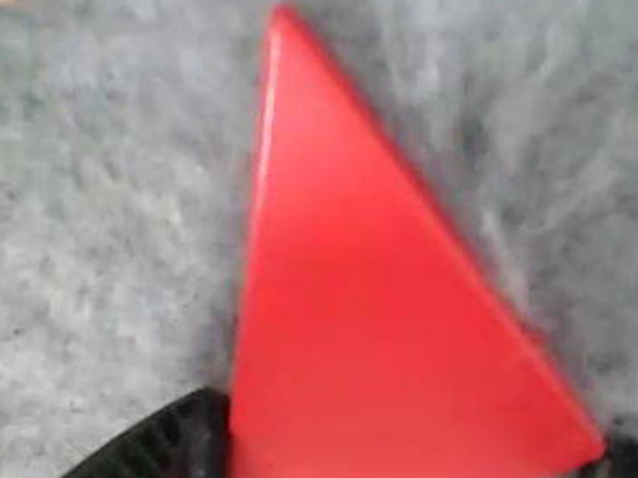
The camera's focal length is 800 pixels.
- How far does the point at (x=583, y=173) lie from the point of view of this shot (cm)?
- ~9.6 centimeters
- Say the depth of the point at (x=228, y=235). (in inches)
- ~4.0 inches
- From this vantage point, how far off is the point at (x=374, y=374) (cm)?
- ~10.4 centimeters
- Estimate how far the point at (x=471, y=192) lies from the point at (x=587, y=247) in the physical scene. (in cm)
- ~1.6 centimeters
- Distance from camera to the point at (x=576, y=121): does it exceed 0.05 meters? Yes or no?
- yes
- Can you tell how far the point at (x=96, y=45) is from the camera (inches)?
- ~3.6 inches
